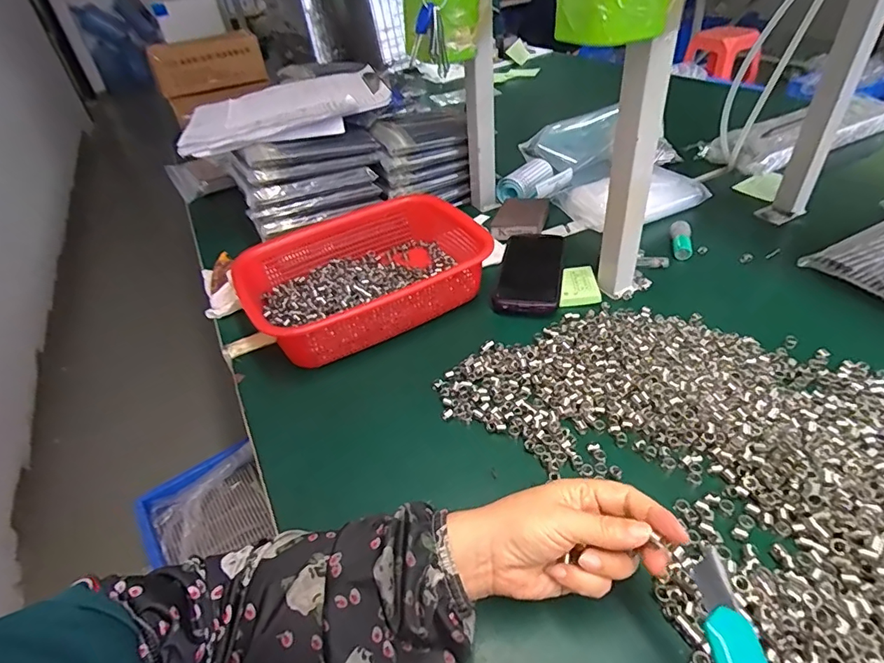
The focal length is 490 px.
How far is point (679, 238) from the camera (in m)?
0.638
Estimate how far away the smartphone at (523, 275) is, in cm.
62.3
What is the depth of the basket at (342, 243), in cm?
60.7
